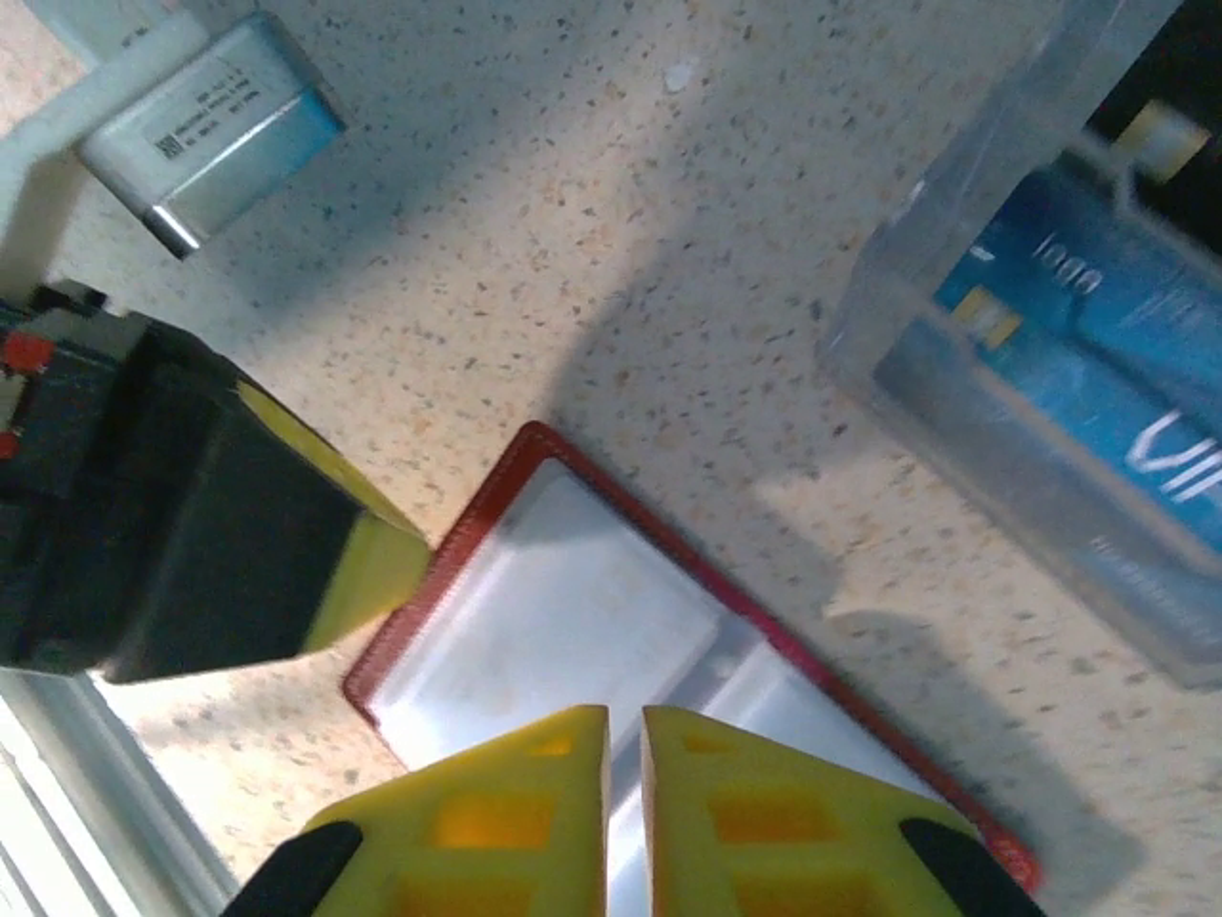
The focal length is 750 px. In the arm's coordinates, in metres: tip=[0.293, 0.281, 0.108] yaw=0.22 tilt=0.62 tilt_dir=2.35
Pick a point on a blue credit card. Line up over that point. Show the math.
Blue credit card: pixel (1089, 314)
Spot straight below the gripper: (758, 630)
Gap right in the picture ~ 0.064 m
Gap up in the picture ~ 0.062 m
Picture right, in the arm's axes = (cos(yaw), sin(yaw)) = (cos(0.22), sin(0.22)) = (0.976, 0.218)
Picture up, in the arm's axes = (-sin(yaw), cos(yaw)) = (-0.218, 0.976)
Move = gap right * picture right + gap up * picture up = 0.064 * (0.976, 0.218) + 0.062 * (-0.218, 0.976) = (0.049, 0.074) m
Target = tip + move = (0.293, 0.281) + (0.049, 0.074) = (0.342, 0.355) m
Length of the move = sqrt(0.049**2 + 0.074**2) = 0.089 m
Lined up already (within 0.02 m)? 0.089 >= 0.02, so no
